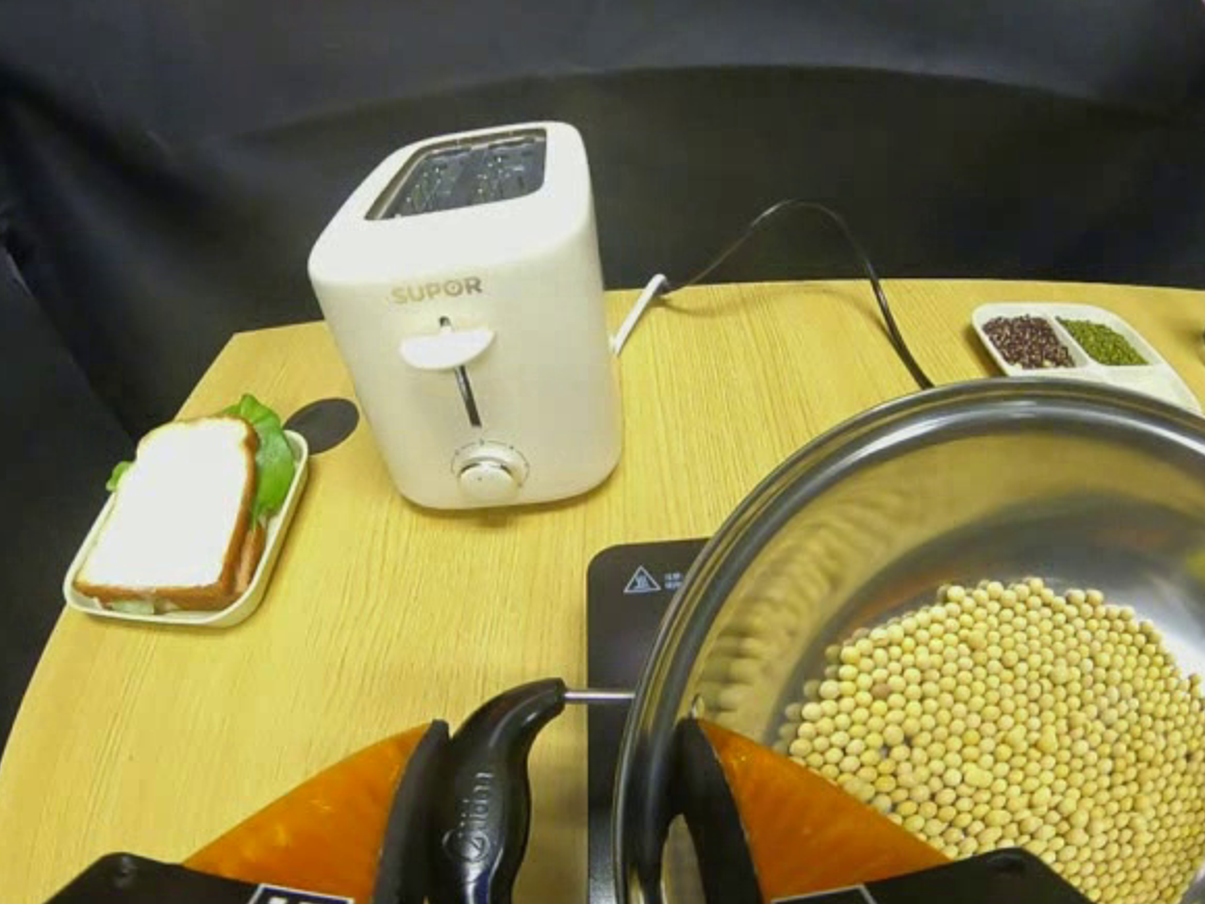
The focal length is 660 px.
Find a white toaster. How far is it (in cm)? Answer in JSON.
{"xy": [474, 312], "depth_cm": 24.2}
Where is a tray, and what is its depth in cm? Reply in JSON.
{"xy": [235, 612], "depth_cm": 27.2}
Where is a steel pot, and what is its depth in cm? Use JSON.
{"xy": [1025, 530], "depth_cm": 19.6}
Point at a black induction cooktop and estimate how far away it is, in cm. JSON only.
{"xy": [640, 593], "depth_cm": 23.5}
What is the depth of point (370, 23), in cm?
37.3
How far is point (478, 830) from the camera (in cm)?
10.3
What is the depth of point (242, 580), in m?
0.281
